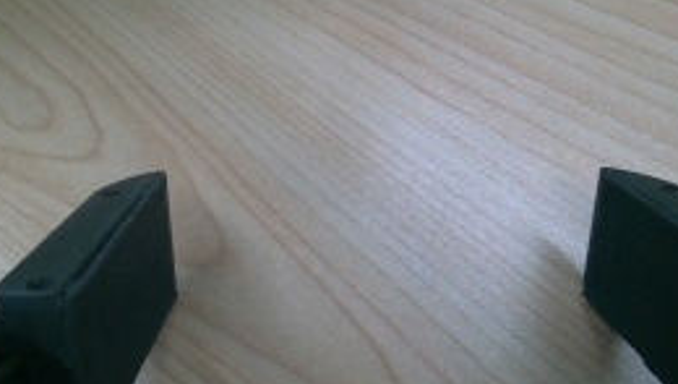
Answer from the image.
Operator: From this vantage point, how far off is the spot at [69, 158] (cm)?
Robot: 11.6
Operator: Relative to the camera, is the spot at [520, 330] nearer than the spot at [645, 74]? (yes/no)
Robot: yes
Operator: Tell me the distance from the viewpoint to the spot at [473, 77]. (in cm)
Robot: 12.6
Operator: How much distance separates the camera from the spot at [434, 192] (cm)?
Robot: 11.3
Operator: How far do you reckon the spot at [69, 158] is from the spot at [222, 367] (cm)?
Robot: 5.5
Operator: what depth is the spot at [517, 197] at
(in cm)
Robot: 11.3
